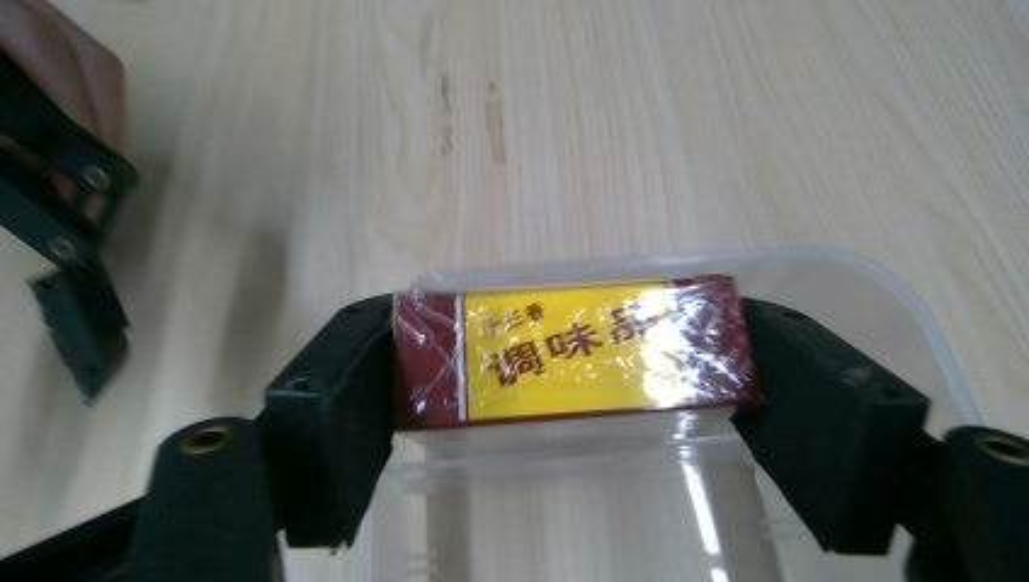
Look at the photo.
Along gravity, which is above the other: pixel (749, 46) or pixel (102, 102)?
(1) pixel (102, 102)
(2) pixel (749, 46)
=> 1
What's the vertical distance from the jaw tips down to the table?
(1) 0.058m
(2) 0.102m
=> 2
